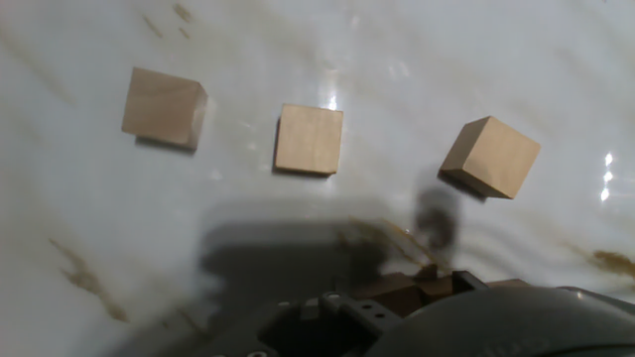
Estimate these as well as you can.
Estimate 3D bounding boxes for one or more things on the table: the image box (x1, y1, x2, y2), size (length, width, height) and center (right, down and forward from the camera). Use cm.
- wooden cube: [441, 116, 541, 199], [3.3, 3.3, 3.0], [8.5, -1.0, 23.1] cm

